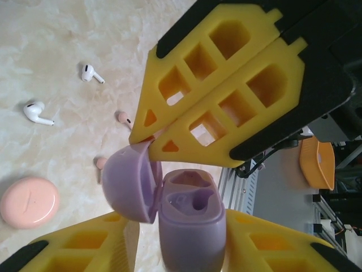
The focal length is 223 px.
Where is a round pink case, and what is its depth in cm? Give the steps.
Pixel: (29, 200)
Endpoints: (29, 176), (29, 228)
Size in the image = 228 - 176 = 52 px
True size: about 4.8 cm
Depth = focal length * true size / size in the image = 223 * 4.8 / 52 = 20.6 cm
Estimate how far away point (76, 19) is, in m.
0.312
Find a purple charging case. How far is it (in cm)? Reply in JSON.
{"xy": [189, 226], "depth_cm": 6.1}
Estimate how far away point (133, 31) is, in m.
0.382
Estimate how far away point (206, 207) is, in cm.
7.4
